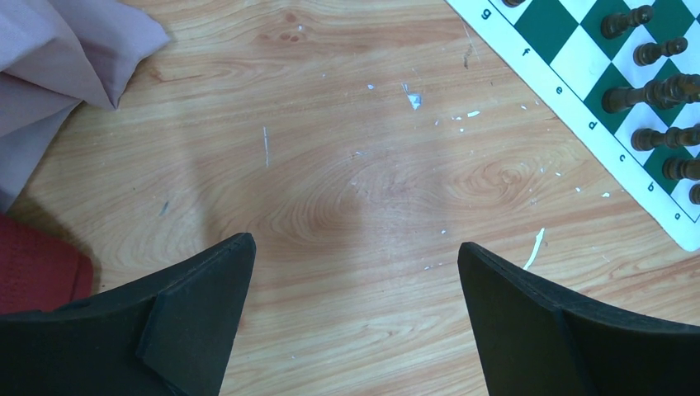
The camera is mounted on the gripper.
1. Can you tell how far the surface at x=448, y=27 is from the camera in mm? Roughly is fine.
222mm
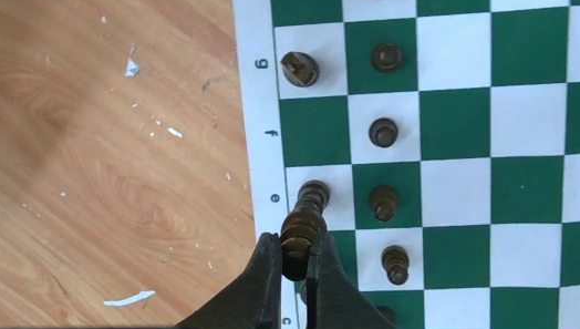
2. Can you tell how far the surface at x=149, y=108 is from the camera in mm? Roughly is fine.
272mm
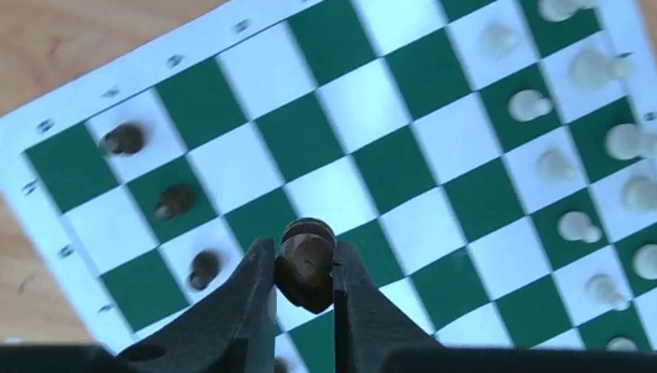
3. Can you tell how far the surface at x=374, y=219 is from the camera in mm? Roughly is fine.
288mm
